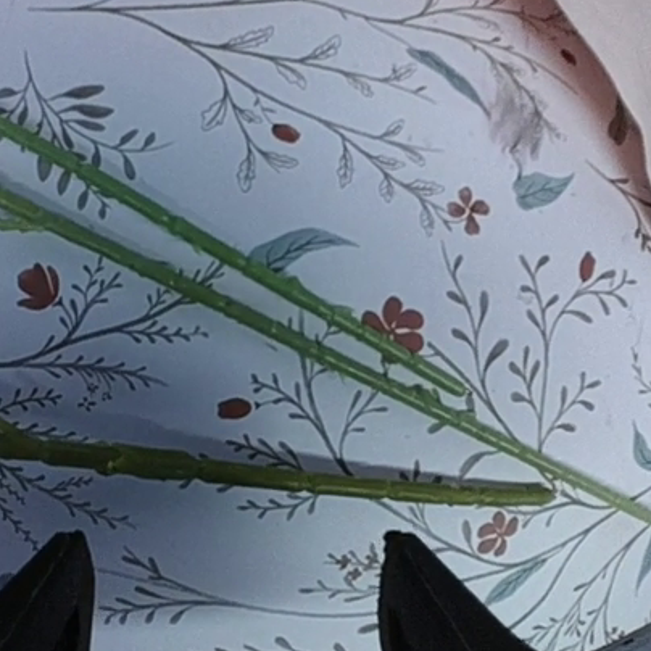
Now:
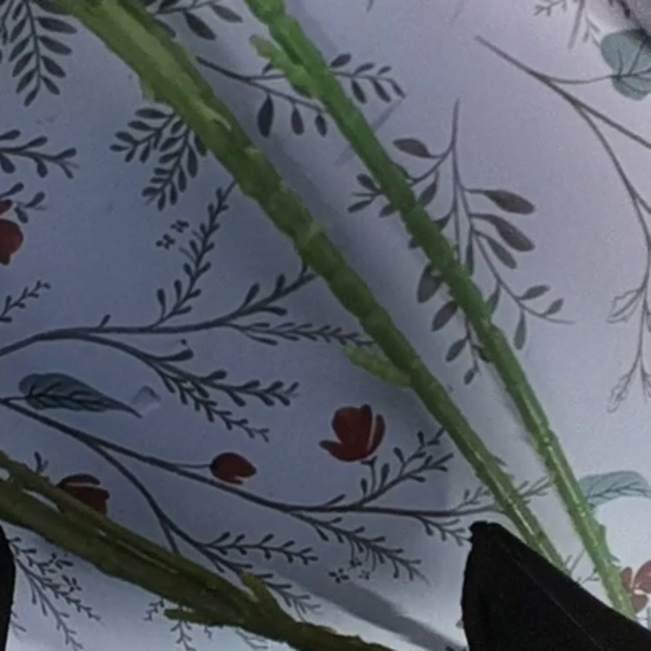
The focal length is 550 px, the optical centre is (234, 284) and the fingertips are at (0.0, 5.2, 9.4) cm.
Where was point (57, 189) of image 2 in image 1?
out of view
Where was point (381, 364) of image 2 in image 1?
[15, 223]
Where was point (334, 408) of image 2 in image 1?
[15, 275]
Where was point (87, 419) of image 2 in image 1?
out of view
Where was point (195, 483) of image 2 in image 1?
out of view
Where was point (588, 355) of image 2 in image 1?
[198, 159]
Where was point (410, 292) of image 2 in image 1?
[34, 178]
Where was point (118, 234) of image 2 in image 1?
out of view
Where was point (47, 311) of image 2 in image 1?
out of view
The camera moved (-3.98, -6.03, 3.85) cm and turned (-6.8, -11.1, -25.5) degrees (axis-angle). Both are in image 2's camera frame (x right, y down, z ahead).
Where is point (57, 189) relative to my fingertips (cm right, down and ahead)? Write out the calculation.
Match in image 1: out of view, so can't triangulate
Depth by eye ≈ 10.1 cm
Right of the camera ≈ -3.4 cm
Down from the camera ≈ -1.8 cm
Offset = (right, down, depth) - fingertips = (-3.4, -1.8, 10.1) - (0.0, 5.2, 9.4) = (-3.4, -7.0, 0.7) cm
Is that point where the fingertips would close? no
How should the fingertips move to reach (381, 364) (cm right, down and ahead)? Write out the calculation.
Match in image 1: (15, 223)
Lens distortion: large, but it mostly cancels out here
With the camera's turn undone = (15, 223) rotated by (6.8, 11.1, 25.5) degrees = (183, 98)
Shift in y = 98 - 364 = -266 px
Pixels from centre = 98 - 284 = -186 px
Depth = (focal length × move down - pixels from centre × move ahead) / shift = (550 × (-6.03) - (-186) × 3.85) / (-266) = (-3316.5 - (-716.1)) / (-266) = -2600.4 / (-266) = 9.8 cm
Right of the camera = (x - centre x) × depth / focal length = (381 - 234) × 9.8 / 550 = 2.6 cm
Down from the camera = (y - centre y) × depth / focal length = (364 - 284) × 9.8 / 550 = 1.4 cm
Offset = (right, down, depth) - fingertips = (2.6, 1.4, 9.8) - (0.0, 5.2, 9.4) = (2.6, -3.8, 0.4) cm
Is that point where the fingertips would close? no
